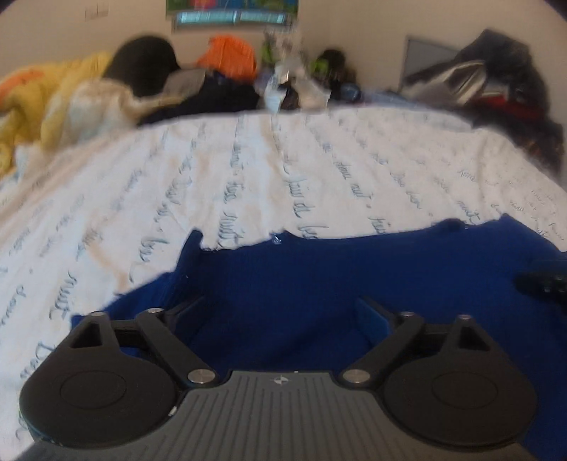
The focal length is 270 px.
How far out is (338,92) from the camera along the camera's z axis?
828 millimetres

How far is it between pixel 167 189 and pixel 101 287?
145 mm

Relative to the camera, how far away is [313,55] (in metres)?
2.271

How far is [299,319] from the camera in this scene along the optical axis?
14.6 cm

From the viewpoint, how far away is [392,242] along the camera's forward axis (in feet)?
0.642

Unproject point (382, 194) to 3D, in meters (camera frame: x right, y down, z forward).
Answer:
(0.116, -0.052, 0.284)

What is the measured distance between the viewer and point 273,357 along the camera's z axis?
131 mm

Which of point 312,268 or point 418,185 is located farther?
point 418,185

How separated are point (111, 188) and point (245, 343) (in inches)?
10.94

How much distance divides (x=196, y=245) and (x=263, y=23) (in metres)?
2.550

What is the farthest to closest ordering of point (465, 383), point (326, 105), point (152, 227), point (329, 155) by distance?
point (326, 105)
point (329, 155)
point (152, 227)
point (465, 383)

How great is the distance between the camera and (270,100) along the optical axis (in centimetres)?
63.1

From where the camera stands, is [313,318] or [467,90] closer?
[313,318]

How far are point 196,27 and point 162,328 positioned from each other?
2.339 meters

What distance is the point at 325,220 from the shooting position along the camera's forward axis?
0.244m

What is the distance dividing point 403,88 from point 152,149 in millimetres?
2308

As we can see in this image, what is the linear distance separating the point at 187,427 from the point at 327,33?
319.2 cm

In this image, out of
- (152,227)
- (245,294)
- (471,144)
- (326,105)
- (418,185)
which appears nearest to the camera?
(245,294)

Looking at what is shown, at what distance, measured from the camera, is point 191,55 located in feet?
5.427

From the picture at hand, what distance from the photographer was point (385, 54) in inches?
76.80

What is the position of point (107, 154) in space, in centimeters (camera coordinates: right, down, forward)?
(-30.7, -15.1, 37.9)

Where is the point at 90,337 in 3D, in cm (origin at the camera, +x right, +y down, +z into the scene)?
(-7.0, 3.6, 7.5)

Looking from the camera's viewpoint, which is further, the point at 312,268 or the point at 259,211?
the point at 259,211
